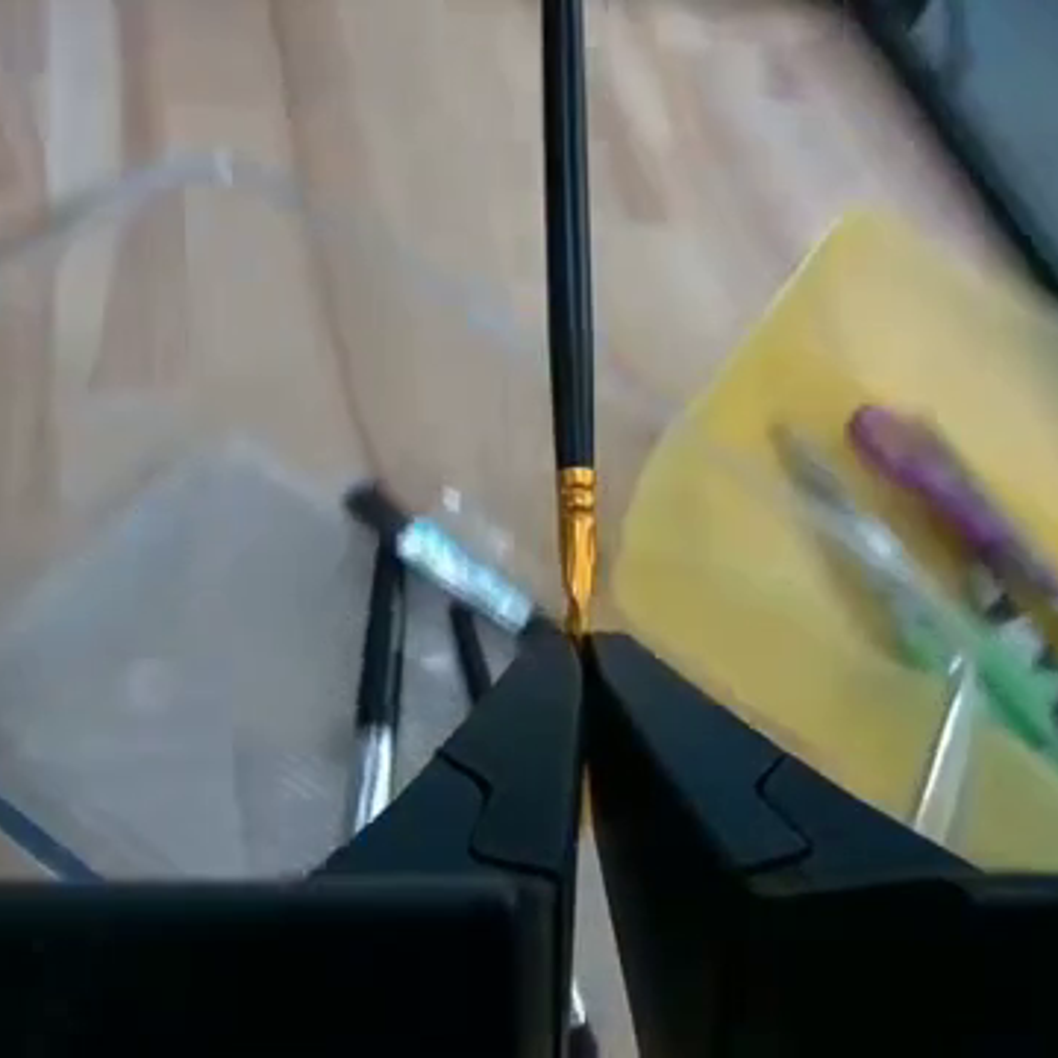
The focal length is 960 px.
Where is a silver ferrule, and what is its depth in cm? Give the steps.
Position in the image: (433, 553)
Opposite edges: (404, 532), (524, 622)
Size in the image = sqrt((524 - 404)**2 + (622 - 532)**2) = 150 px
Physical size ~ 4.9 cm
Depth = focal length * physical size / size in the image = 960 * 4.9 / 150 = 31.4 cm
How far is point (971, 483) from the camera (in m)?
0.385
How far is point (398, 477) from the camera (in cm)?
33.3
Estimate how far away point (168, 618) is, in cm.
28.6
